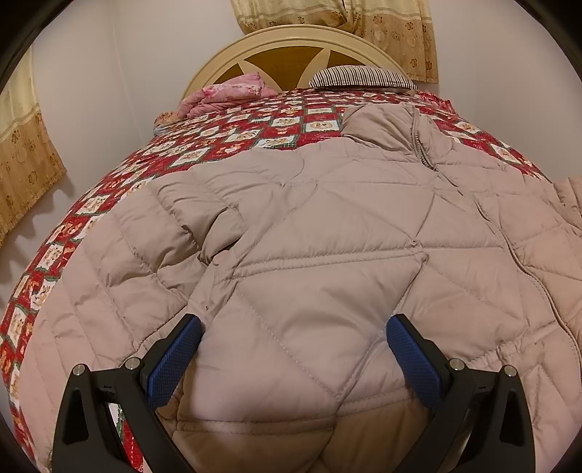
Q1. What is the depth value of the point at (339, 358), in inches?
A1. 3.4 inches

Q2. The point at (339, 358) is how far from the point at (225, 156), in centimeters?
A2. 37.4 centimeters

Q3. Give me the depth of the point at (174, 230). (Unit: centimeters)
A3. 15.1 centimeters

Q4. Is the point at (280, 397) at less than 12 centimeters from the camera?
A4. yes

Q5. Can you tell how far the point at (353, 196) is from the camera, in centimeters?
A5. 16.9 centimeters

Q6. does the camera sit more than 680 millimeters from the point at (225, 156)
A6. no

